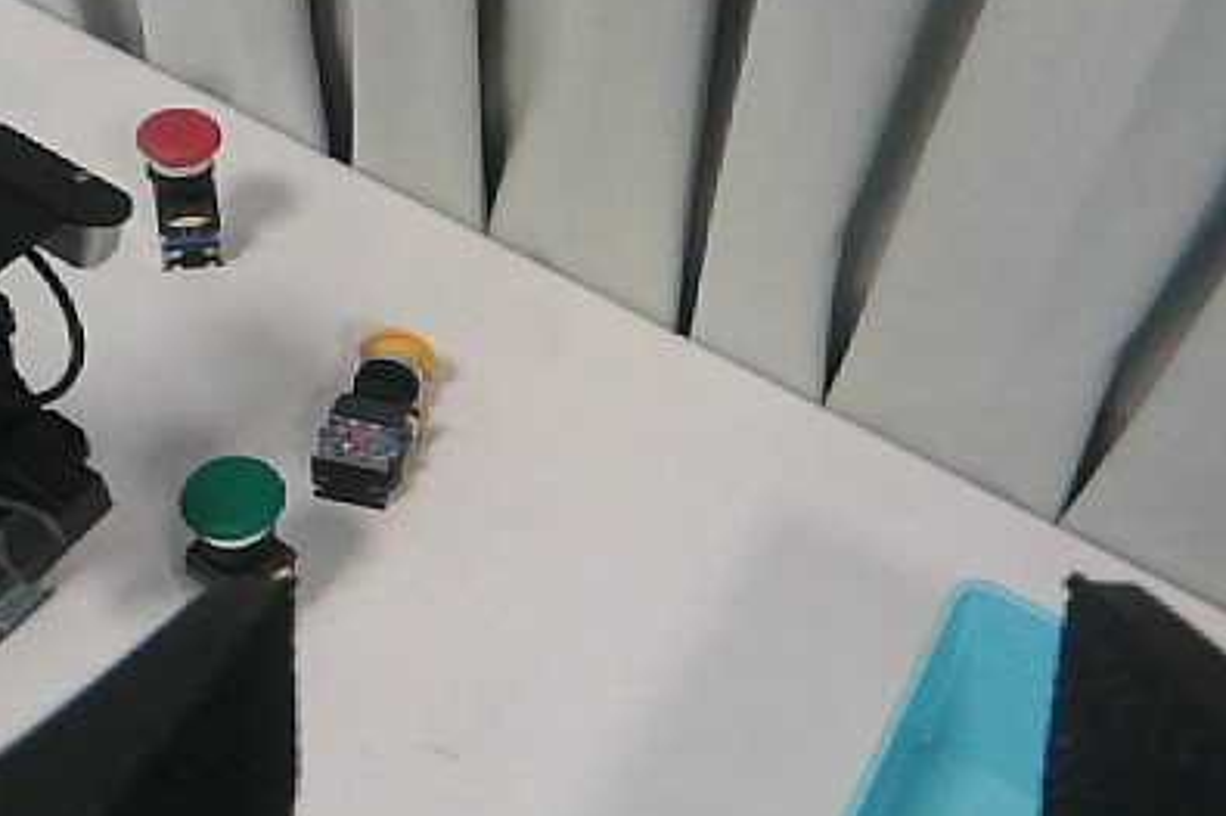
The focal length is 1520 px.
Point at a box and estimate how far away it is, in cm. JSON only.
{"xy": [994, 805], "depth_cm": 61.3}
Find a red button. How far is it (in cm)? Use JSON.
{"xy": [178, 147], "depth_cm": 71.7}
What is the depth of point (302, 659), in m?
0.627
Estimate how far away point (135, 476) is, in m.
0.676
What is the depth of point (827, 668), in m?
0.658
